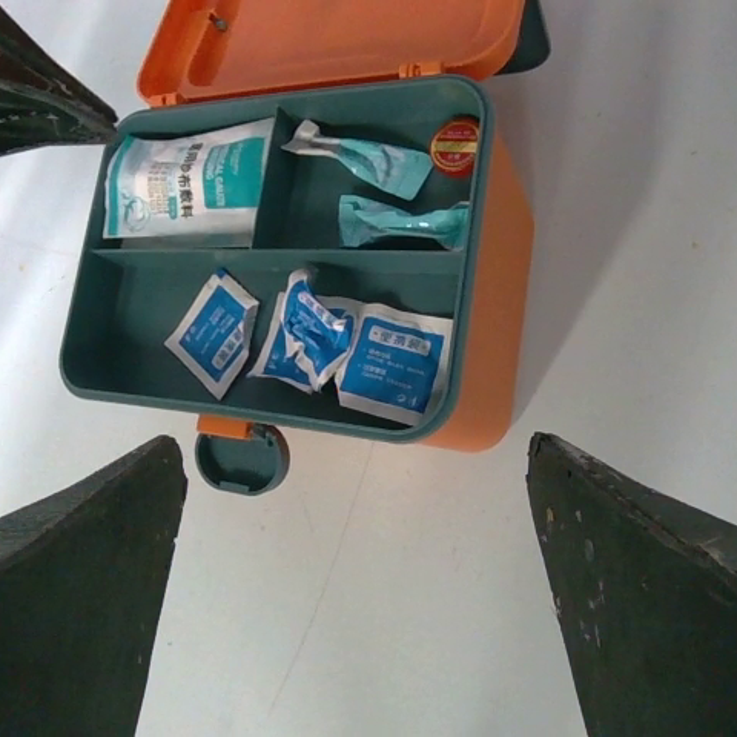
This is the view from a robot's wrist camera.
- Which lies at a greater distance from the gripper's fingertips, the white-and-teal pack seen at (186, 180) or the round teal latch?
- The white-and-teal pack.
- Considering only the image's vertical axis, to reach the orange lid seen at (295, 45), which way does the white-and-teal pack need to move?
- Up.
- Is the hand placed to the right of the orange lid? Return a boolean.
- True
